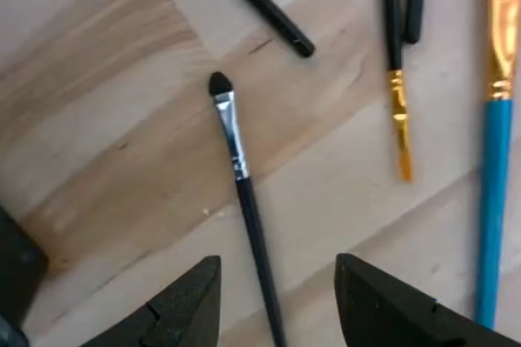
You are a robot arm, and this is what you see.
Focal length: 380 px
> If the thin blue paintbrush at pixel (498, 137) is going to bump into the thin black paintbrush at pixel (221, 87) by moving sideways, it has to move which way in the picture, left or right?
left
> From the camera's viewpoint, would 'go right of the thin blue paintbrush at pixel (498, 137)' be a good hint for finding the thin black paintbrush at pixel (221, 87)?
no
